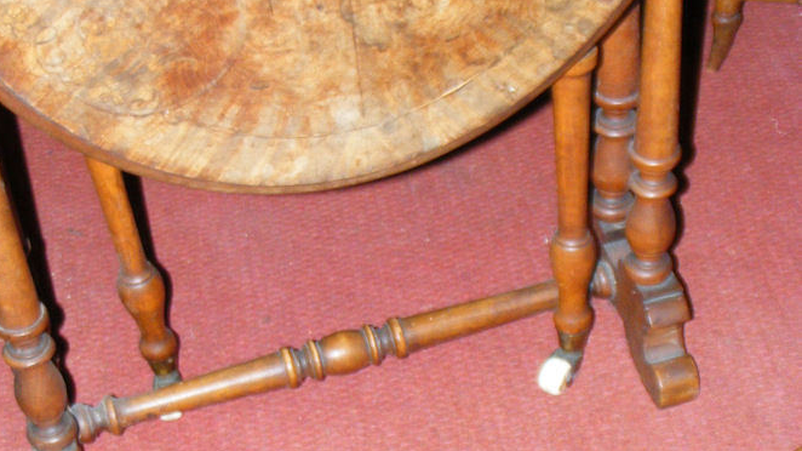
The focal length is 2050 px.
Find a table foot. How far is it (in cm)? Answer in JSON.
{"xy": [652, 326], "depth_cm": 158.6}
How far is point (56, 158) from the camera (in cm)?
192.0
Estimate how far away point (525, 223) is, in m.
1.78
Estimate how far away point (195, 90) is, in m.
1.35
